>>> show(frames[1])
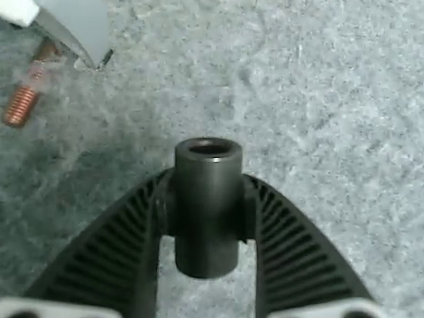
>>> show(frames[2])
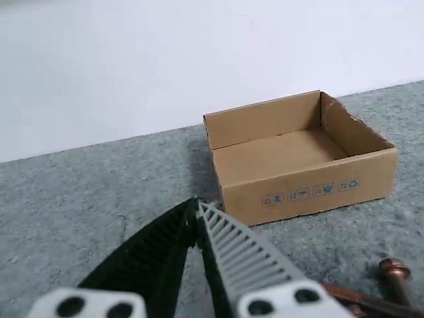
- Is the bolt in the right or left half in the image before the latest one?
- left
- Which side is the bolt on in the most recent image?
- right
